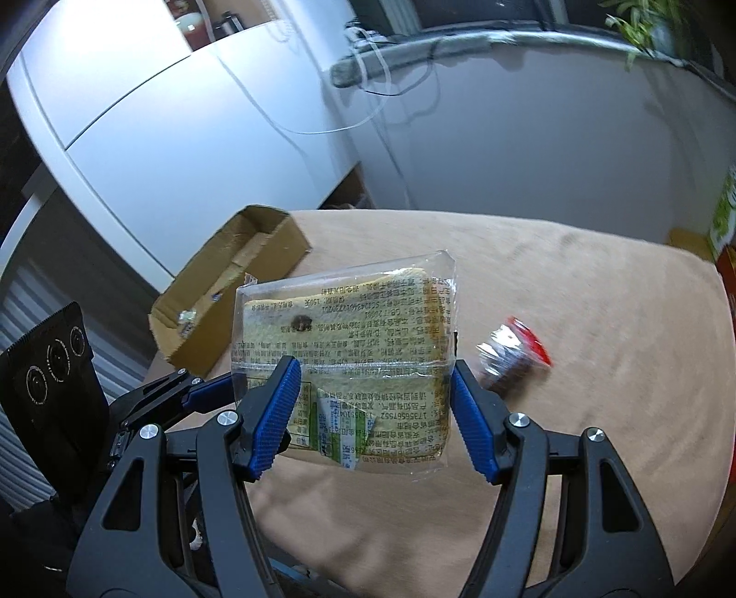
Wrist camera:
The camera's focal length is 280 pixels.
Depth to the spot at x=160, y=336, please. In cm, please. The spot at x=160, y=336 is at a depth of 32.9 centimetres.
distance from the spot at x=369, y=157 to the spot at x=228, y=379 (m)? The actual distance between the spot at x=369, y=157 and the spot at x=228, y=379 is close to 0.806 metres.
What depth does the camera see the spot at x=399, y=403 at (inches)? The spot at x=399, y=403 lies at roughly 4.1 inches from the camera.
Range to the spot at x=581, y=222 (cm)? The camera is separated from the spot at x=581, y=222 by 59.2 centimetres.
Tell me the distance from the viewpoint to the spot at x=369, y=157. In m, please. The spot at x=369, y=157 sits 0.801 metres from the camera.
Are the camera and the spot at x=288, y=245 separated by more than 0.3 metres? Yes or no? Yes.
